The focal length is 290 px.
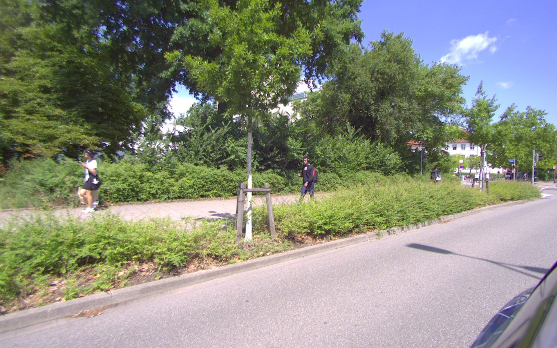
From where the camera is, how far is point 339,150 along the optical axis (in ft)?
57.2

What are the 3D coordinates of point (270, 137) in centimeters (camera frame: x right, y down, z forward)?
(-24, -170, 1542)

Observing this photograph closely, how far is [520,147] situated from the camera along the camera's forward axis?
1796 inches

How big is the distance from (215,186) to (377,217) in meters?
6.46

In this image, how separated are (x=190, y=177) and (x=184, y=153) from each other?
4.91 feet

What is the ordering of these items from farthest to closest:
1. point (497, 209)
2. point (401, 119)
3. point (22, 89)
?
point (401, 119) → point (22, 89) → point (497, 209)

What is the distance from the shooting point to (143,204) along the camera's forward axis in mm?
9315

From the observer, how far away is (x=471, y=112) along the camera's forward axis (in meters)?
14.7

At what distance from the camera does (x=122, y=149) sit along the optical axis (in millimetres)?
18085

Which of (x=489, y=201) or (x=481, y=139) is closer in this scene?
(x=489, y=201)

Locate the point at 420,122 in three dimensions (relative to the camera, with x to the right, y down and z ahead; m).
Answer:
(10.87, -3.49, 21.52)

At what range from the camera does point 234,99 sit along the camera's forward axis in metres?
5.11

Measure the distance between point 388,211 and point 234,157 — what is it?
6640 mm

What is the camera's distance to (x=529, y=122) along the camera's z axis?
47290 mm

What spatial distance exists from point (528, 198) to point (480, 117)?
7.12 meters

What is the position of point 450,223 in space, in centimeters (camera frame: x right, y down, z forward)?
(519, 150, 851)

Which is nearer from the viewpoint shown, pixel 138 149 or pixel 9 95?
pixel 138 149

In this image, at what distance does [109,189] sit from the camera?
8.95 m

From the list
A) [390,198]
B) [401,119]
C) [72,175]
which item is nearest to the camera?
[390,198]

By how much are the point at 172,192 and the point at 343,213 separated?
21.1 feet

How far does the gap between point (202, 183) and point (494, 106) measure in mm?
14013

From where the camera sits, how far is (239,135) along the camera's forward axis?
578 inches
